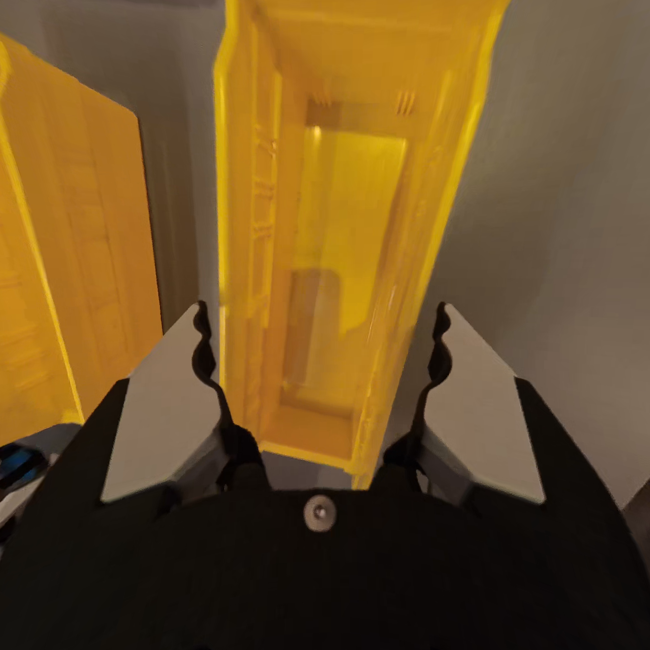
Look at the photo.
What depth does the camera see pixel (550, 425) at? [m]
0.069 m
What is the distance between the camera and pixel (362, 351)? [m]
0.255 m
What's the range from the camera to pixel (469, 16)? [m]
0.104 m
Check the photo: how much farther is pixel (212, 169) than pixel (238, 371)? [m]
0.039 m
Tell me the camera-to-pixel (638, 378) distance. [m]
0.225 m
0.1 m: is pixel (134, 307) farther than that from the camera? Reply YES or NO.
YES
